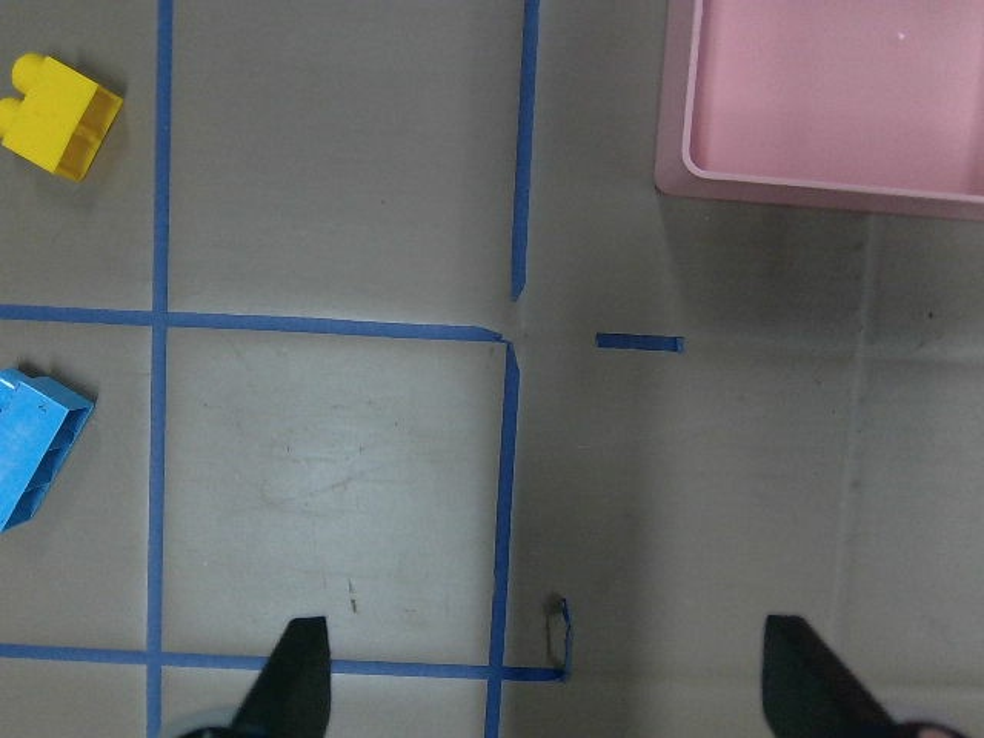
Which way do you shift the gripper sideways to narrow the gap between it and the blue block at (36,446)?
left
Tell me if the yellow block at (60,116) is on the left or right side of the fingertips as seen in the image.
left
Assuming the blue block at (36,446) stays put, should the yellow block at (60,116) be carried down or up in the picture to reach it?
down
